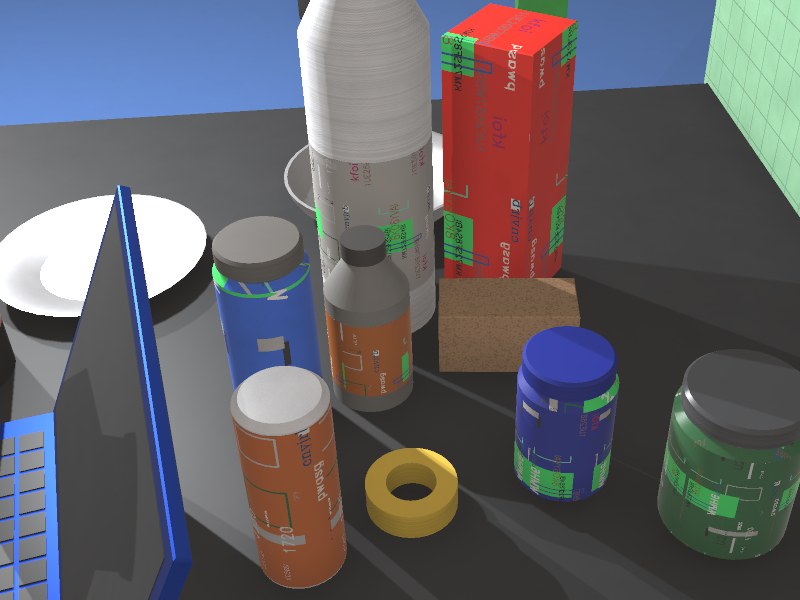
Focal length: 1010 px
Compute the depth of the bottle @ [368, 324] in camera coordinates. 66.8 cm
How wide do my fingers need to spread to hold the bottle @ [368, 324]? 5.7 cm
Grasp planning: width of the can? 5.1 cm
